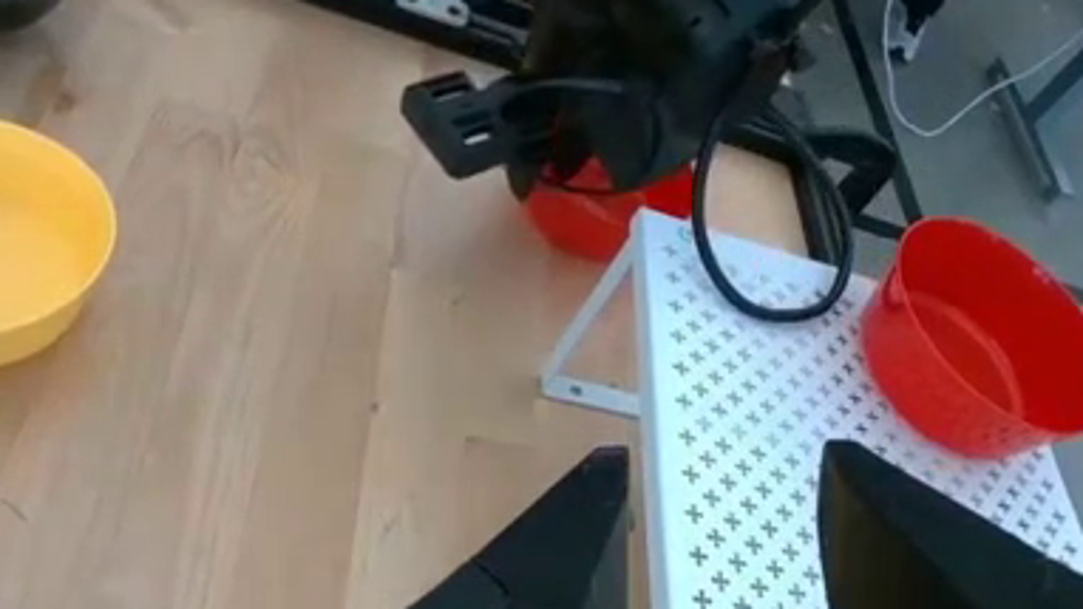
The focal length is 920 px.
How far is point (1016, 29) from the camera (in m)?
3.631
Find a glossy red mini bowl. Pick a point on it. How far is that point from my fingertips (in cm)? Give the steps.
Where the fingertips would meet: at (717, 480), depth ≈ 10.9 cm
Glossy red mini bowl: at (985, 355), depth ≈ 45.9 cm
Ahead = object depth - fingertip depth = 45.9 - 10.9 = 35.0 cm
Right of the fingertips ≈ 16.8 cm
Down from the fingertips ≈ -0.3 cm
Distance = √(ahead² + right² + down²) = √(35.0² + 16.8² + (-0.3)²) = 38.8 cm
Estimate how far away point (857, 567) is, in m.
0.090
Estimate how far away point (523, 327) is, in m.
0.526
